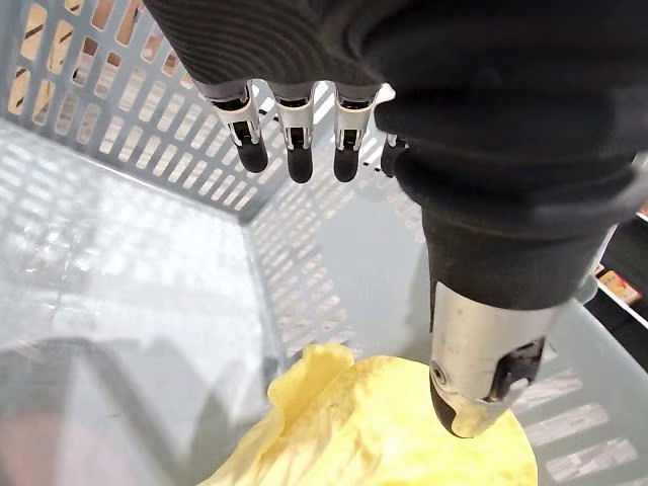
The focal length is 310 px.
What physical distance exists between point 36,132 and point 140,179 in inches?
3.06

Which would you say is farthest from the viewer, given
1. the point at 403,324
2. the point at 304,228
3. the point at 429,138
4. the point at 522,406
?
the point at 304,228

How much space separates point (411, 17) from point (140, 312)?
248 millimetres

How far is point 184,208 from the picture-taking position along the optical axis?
31.7 centimetres

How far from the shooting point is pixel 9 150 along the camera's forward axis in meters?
0.230

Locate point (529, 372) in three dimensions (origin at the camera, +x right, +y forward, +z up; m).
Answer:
(0.046, 0.072, -0.028)

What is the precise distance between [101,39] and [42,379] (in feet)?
0.722

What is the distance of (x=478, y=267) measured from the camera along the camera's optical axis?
0.061 meters

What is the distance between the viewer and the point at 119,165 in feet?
0.914

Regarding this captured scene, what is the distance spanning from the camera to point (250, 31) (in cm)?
6.9

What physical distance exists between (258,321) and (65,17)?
261 millimetres

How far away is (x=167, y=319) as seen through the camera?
0.234m

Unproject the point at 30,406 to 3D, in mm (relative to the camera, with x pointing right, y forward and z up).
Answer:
(-147, 147, -75)

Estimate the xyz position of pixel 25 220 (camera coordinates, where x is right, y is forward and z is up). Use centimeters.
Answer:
(-21.1, 20.9, 2.2)

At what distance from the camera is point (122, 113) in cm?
24.7

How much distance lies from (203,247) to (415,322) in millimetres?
214

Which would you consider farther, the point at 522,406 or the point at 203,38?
the point at 522,406

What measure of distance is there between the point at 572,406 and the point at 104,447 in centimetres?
22.5

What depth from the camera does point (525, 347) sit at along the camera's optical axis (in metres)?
0.068

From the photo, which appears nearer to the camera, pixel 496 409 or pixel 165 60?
pixel 496 409

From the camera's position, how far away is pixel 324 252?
10.83 inches

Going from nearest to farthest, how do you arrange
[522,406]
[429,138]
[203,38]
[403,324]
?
[429,138]
[203,38]
[522,406]
[403,324]
